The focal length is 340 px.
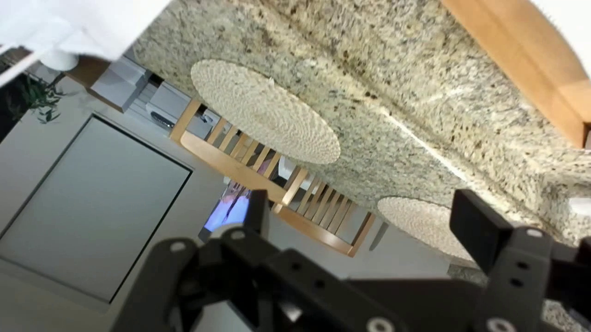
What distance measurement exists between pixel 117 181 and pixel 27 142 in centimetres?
89.6

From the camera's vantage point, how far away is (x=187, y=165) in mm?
3910

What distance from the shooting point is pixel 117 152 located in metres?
3.70

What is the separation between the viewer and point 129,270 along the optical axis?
3.54 meters

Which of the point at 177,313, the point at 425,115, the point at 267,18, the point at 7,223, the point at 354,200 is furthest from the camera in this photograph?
the point at 7,223

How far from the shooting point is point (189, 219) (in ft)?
12.42

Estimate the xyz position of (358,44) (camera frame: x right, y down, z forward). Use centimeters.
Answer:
(9.6, -19.1, 52.8)

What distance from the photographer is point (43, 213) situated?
3.37 metres

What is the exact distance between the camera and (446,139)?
1.908 ft

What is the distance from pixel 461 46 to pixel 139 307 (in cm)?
52.7

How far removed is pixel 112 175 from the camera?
3638mm

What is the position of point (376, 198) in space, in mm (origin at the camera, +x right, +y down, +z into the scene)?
(211, 84, 912)

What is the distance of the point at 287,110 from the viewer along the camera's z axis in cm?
65.9

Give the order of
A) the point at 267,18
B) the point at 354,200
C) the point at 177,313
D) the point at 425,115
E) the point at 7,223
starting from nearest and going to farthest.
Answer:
the point at 177,313
the point at 267,18
the point at 425,115
the point at 354,200
the point at 7,223

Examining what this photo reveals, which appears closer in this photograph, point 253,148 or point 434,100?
point 434,100

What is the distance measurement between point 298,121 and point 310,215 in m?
0.99

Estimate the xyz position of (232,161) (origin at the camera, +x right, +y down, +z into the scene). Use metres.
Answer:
(-0.218, -0.019, 1.138)

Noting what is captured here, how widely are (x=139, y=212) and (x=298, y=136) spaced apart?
11.227 feet

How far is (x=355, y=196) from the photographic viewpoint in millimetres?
990

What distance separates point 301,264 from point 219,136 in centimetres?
107.4

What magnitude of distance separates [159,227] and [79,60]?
1.80m

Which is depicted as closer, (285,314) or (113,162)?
(285,314)

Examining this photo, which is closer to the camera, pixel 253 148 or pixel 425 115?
pixel 425 115
